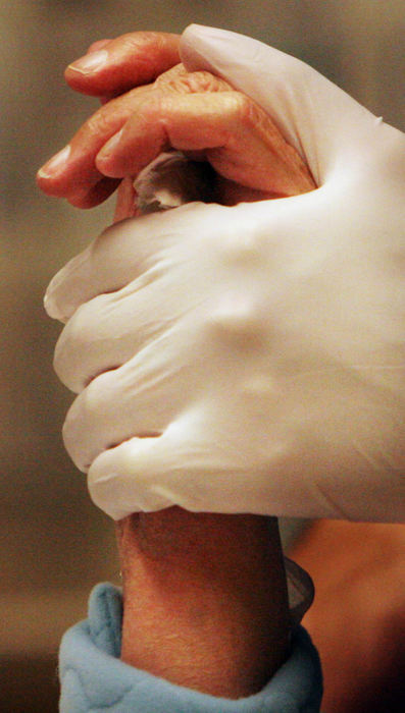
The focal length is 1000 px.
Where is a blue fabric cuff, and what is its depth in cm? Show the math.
Pixel: (157, 694)
Edge pixels: (61, 661), (320, 694)
Size in the image = √((320 - 61)² + (694 - 661)²) = 261 px
Actual size ≈ 10.5 cm
Depth = focal length × actual size / size in the image = 1000 × 10.5 / 261 = 40.2 cm
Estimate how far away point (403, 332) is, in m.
0.391
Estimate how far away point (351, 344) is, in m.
0.386
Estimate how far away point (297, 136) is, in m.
0.429
